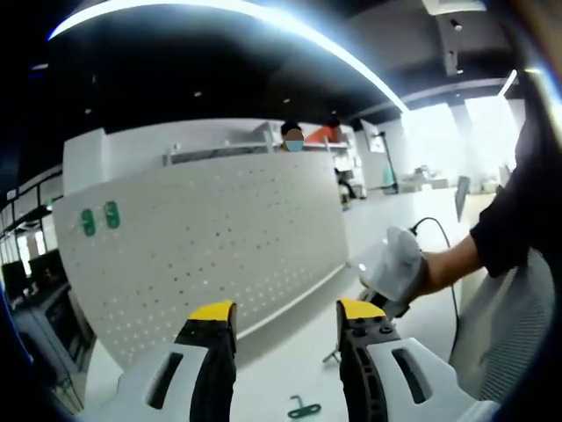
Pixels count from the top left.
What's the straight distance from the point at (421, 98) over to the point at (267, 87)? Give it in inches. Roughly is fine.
About 159 inches
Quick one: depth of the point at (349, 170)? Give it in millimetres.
About 4372 millimetres
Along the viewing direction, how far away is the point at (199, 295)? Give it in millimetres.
About 295 millimetres
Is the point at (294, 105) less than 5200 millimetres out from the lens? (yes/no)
Yes
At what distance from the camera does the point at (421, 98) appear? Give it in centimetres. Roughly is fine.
About 313 centimetres
